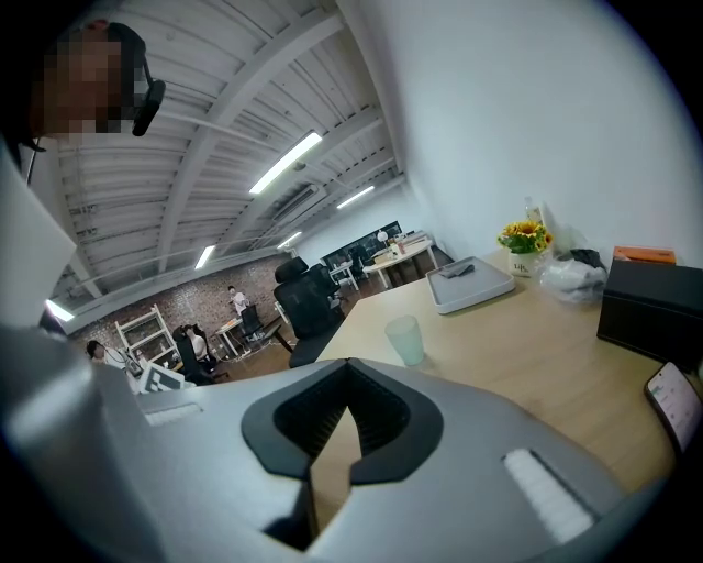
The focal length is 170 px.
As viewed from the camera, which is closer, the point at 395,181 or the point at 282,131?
the point at 282,131

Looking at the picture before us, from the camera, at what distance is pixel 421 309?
0.573 m

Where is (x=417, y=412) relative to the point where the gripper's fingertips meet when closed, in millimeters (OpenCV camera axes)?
(33, -1, -55)

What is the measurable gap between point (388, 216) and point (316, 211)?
7.047ft

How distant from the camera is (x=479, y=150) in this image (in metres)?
0.645

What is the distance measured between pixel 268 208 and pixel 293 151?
259.0cm

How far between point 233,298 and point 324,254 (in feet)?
9.392

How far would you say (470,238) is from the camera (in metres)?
1.523

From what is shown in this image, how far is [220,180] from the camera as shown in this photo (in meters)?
2.023

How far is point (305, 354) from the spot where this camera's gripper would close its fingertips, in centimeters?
130.0

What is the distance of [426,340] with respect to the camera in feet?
1.337

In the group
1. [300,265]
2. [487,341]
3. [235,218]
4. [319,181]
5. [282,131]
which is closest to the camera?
[487,341]

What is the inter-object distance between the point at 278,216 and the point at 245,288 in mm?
2479

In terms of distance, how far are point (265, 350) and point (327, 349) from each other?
346.2 centimetres

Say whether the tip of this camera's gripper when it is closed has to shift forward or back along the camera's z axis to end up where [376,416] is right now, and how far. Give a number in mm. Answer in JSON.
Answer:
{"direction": "back", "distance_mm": 32}

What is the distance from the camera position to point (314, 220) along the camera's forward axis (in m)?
4.901

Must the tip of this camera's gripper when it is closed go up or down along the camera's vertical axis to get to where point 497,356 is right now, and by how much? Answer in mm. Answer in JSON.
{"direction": "down", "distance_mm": 98}

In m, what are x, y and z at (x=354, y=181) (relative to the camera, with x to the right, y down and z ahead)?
(0.078, -2.598, 4.091)

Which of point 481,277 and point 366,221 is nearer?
point 481,277

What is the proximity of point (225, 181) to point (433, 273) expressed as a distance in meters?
3.240

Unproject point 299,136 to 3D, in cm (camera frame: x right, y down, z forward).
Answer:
(-80.7, -220.1, 205.3)

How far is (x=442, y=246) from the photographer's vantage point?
3681 millimetres

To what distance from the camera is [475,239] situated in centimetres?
141.0

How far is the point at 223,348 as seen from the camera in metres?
3.739

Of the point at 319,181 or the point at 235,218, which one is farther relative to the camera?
the point at 319,181

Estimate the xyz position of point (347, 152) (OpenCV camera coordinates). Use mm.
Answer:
(-79, -2724, 3074)

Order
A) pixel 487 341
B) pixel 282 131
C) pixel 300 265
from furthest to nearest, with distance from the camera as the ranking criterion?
pixel 282 131 > pixel 300 265 > pixel 487 341
